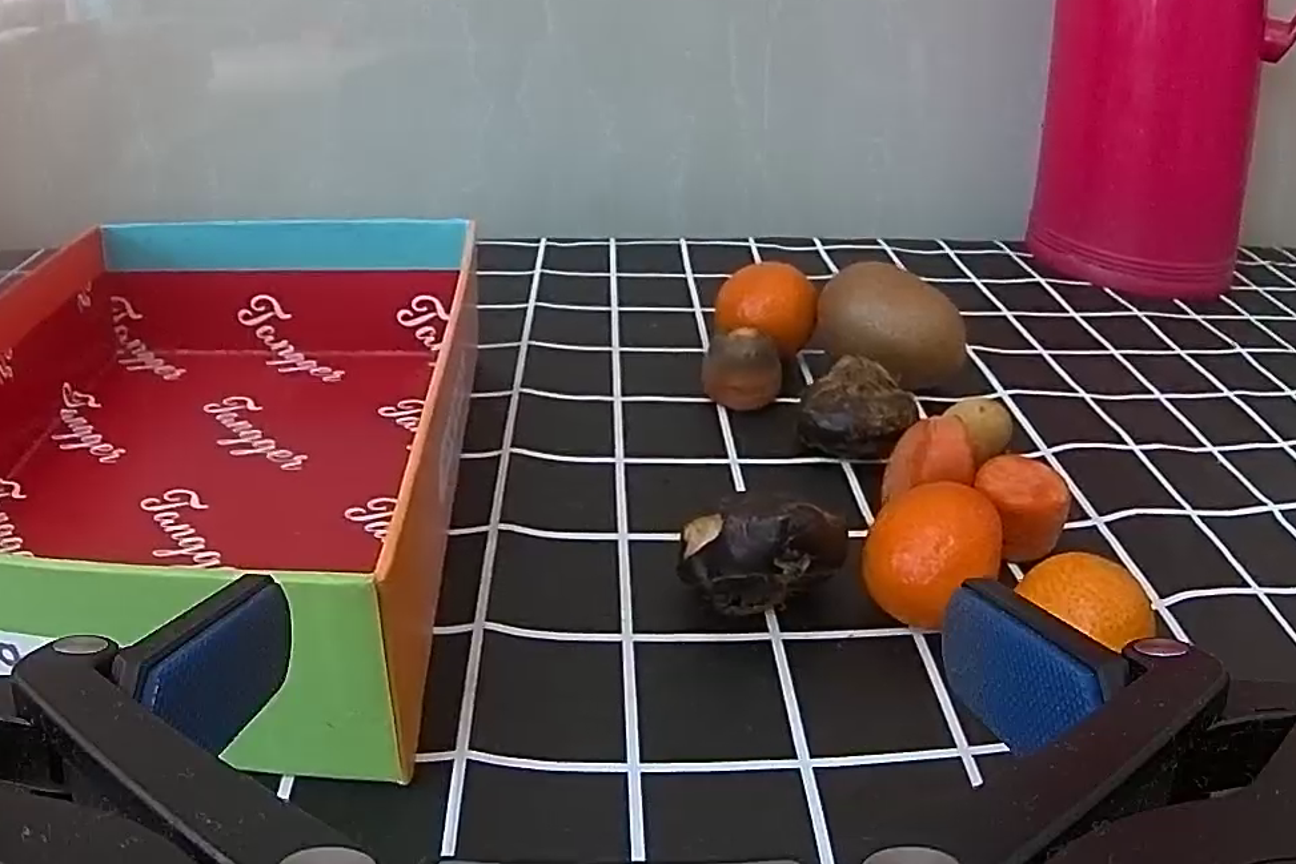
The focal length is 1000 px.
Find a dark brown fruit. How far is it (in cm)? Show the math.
Position in the image: (757, 553)
Edge pixels: (694, 590), (823, 509)
Apparent size = sqrt((823 - 694)^2 + (590 - 509)^2) = 152 px
True size: about 4.0 cm
Depth = focal length * true size / apparent size = 1000 * 4.0 / 152 = 26.3 cm
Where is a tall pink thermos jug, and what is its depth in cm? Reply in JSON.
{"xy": [1164, 36], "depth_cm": 45.9}
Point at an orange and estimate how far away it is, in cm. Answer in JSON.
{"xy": [935, 541], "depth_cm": 24.2}
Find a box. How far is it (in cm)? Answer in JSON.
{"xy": [165, 414], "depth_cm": 35.0}
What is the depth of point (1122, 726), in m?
0.076
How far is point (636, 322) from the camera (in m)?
0.454
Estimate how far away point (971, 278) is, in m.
0.517
